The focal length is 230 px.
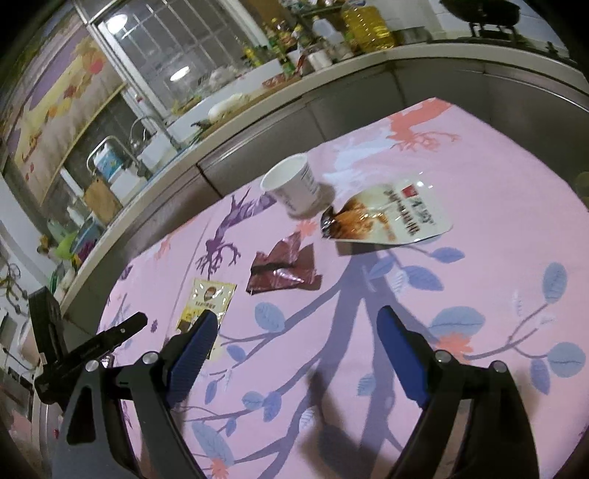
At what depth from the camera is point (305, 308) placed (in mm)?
202

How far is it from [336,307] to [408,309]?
0.202ft

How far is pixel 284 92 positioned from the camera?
0.547m

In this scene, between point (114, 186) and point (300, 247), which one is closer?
point (300, 247)

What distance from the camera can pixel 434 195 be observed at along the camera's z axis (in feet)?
0.658

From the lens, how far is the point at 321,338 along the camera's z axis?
176mm

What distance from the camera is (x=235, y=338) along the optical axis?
21.9 cm

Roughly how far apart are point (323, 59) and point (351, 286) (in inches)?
38.19

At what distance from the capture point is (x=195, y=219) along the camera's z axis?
0.515 m

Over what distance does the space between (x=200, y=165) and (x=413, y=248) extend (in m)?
0.634

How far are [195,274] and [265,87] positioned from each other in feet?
3.242

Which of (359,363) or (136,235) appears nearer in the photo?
(359,363)

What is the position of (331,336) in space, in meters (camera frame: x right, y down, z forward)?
(0.029, 0.068, 0.172)

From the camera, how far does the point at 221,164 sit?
2.042 ft

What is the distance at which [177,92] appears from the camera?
87.6 cm

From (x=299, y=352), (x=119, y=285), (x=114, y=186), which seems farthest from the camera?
(x=114, y=186)

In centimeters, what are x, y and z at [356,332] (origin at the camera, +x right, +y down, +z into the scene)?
(4.7, 6.2, 16.4)
